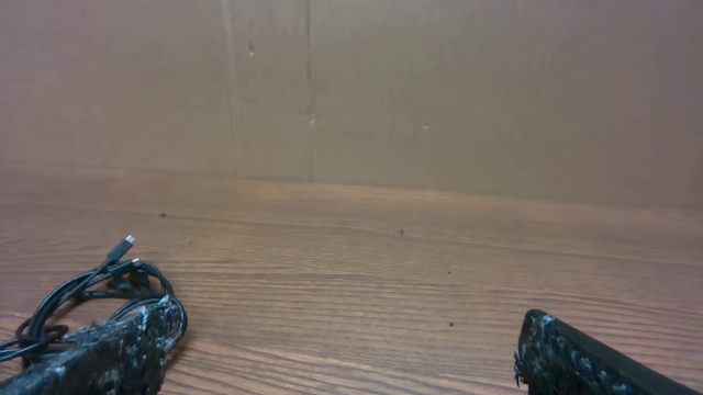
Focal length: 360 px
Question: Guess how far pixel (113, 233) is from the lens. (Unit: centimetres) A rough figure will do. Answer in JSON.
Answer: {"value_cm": 50}

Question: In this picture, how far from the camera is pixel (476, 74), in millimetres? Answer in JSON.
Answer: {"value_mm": 546}

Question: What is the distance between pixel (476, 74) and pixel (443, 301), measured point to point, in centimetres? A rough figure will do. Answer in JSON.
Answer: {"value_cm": 36}

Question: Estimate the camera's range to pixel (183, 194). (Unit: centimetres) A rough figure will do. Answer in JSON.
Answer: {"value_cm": 61}

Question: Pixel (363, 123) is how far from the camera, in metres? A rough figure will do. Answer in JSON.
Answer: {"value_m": 0.60}

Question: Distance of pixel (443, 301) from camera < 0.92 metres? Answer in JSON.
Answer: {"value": true}

